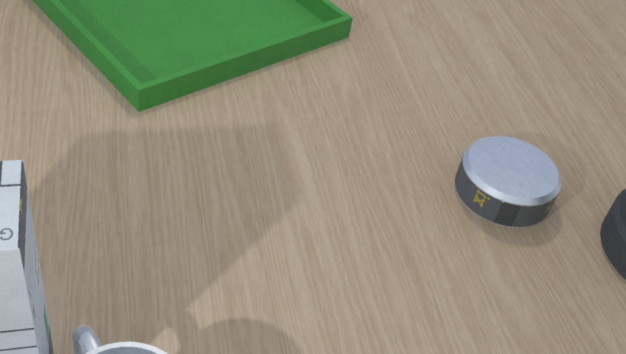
Q1. So is the can seen at (507, 181) further from the camera than 90 centimetres, would you say?
A1. No

Q2. So is pixel (48, 334) further from the camera than 70 centimetres, would you say?
A2. No

Q3. So is pixel (244, 247) further from the camera than 30 centimetres, would you say?
A3. Yes

